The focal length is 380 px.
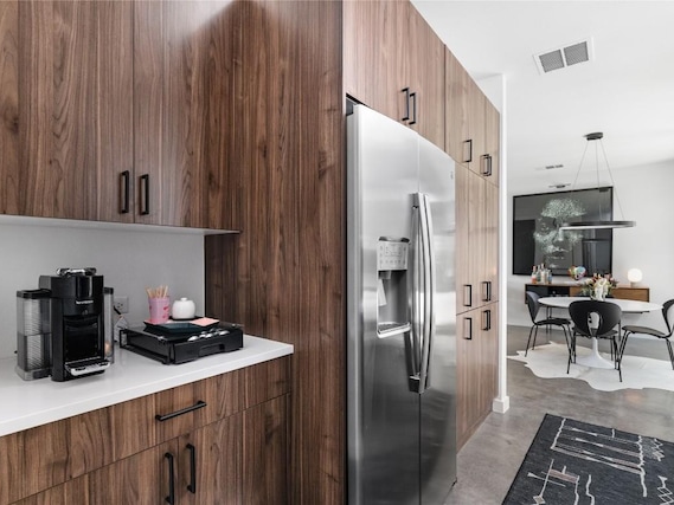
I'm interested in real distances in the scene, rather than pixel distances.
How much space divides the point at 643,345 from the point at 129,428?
7.37 m

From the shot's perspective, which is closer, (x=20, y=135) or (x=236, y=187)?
(x=20, y=135)

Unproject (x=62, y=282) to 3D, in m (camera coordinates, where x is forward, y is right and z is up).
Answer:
(1.21, -0.87, -0.09)

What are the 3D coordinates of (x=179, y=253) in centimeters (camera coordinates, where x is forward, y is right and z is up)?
(201, -83, -1)

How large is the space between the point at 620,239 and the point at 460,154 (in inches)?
239

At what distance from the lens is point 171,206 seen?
1565mm

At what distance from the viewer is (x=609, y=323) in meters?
4.36

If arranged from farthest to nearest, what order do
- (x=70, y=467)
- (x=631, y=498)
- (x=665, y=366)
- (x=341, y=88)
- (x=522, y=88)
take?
(x=665, y=366) → (x=522, y=88) → (x=631, y=498) → (x=341, y=88) → (x=70, y=467)

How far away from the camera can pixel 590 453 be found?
262cm

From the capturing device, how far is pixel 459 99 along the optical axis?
99.9 inches

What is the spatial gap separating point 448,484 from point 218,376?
150cm

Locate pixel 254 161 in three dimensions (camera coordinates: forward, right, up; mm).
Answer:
(1748, -379, 416)

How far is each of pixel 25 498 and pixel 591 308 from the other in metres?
5.09

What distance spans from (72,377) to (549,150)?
245 inches

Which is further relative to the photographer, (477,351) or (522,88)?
(522,88)

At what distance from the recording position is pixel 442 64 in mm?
2271

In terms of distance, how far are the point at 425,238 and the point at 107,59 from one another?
142 centimetres

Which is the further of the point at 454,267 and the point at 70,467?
the point at 454,267

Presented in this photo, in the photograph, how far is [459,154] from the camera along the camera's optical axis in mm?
2569

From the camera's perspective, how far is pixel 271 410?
1552 mm

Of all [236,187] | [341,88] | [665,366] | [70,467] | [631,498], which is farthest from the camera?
[665,366]

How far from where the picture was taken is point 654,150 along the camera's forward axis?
19.0 feet

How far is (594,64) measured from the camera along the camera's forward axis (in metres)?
3.18
